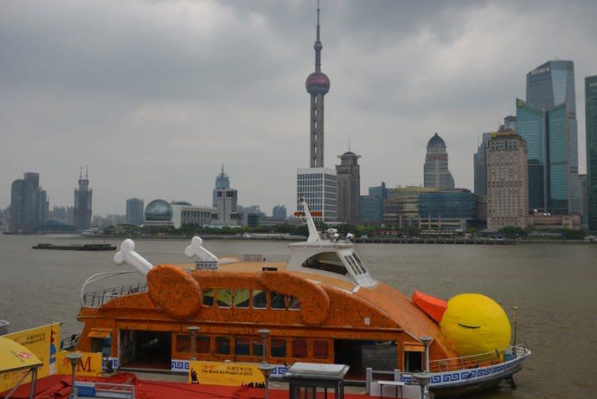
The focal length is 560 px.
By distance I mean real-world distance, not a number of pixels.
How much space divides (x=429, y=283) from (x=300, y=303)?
123 feet

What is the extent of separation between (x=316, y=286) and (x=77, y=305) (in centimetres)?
2786

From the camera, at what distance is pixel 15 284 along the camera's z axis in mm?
50613

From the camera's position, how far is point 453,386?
49.5 feet

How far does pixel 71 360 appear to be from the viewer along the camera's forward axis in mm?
11557

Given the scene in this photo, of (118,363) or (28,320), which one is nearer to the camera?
(118,363)

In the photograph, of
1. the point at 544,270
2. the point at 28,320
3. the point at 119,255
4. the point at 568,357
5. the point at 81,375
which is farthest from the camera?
the point at 544,270

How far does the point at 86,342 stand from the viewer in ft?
53.7

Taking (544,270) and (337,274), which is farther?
(544,270)

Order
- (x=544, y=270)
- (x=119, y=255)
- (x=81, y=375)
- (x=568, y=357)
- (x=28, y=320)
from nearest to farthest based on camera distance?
(x=81, y=375) < (x=119, y=255) < (x=568, y=357) < (x=28, y=320) < (x=544, y=270)

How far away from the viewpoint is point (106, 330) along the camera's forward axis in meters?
16.3

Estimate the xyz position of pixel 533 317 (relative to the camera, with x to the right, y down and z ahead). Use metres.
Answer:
(13.88, 6.97, 33.01)

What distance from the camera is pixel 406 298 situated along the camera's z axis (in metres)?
18.5

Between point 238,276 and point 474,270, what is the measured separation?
54.6 metres

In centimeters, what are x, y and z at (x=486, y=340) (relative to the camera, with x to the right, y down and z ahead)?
(524, 393, 1558)

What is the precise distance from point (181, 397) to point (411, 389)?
5258mm

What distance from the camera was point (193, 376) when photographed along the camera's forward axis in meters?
14.1

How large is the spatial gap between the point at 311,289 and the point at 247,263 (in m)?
4.80

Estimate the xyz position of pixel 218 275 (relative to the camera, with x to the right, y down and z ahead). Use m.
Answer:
(-2.28, 2.17, 16.10)

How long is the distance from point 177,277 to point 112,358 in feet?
9.82

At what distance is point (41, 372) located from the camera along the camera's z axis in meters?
14.5

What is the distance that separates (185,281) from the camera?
15745 mm
